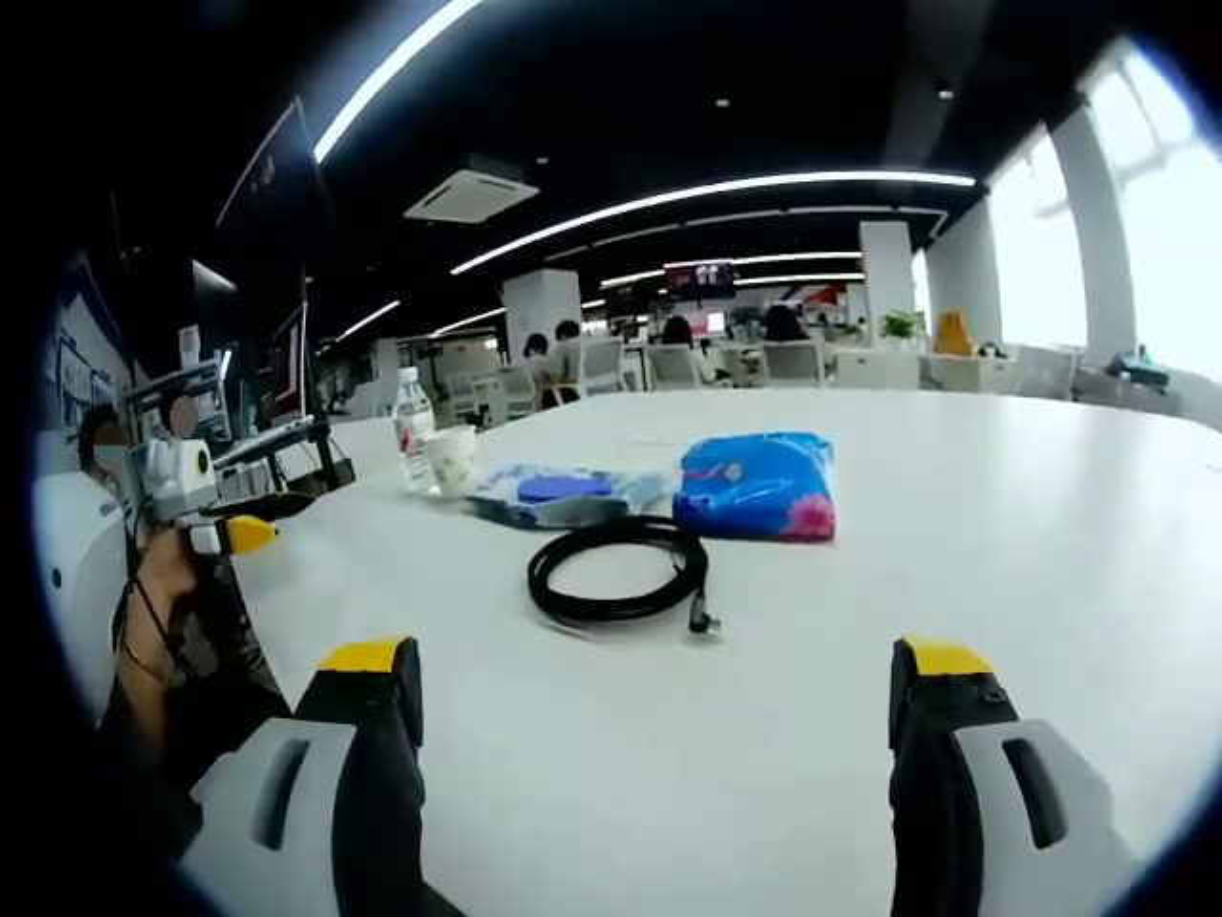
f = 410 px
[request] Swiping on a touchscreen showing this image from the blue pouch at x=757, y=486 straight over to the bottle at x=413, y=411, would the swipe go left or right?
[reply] left
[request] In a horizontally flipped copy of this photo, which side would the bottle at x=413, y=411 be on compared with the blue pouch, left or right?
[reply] right
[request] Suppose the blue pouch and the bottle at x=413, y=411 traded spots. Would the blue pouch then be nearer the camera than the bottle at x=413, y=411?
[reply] no
